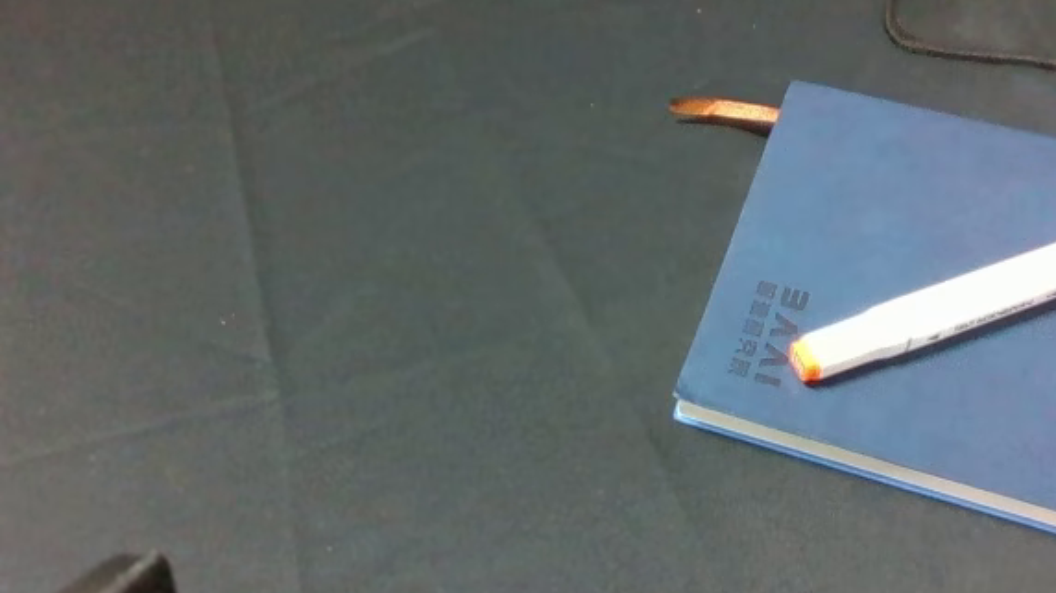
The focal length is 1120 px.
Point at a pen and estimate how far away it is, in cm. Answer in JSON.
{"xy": [916, 320], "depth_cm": 38.0}
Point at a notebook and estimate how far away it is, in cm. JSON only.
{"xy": [1040, 422], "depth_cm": 37.3}
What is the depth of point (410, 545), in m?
0.370
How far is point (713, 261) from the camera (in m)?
0.427
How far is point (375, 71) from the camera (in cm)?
49.1
